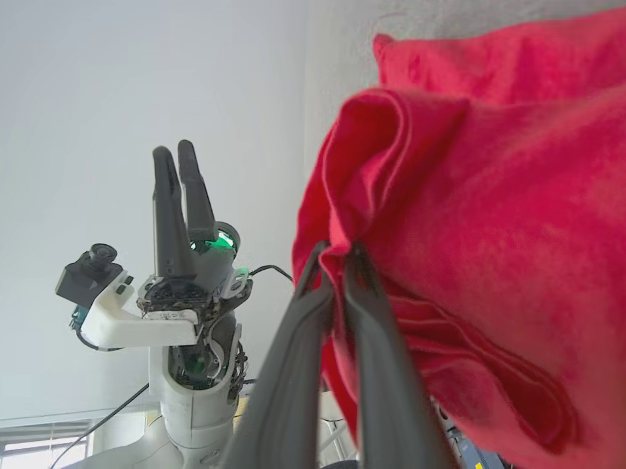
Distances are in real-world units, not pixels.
Now find how far the spot at pixel <203, 322> is from the spot at pixel <215, 283>.
They're about 3.0 centimeters apart.
So how far is the spot at pixel <216, 370> from the spot at pixel <188, 176>?
Somewhere around 16.4 centimeters.
How much distance separates the camera from the spot at pixel <159, 294>?
About 22.8 centimeters from the camera.
What's the range from the camera to the spot at pixel <215, 283>?
24.4 centimeters or so.
Checking: how far is the spot at pixel <203, 322> from my camera right now?
Somewhere near 22.8 centimeters.
Is the spot at pixel <188, 176> more distant from the camera than 40 centimeters? Return a boolean.
false
From this vantage point, how far off is the spot at pixel <216, 370>?
Approximately 27.7 centimeters.
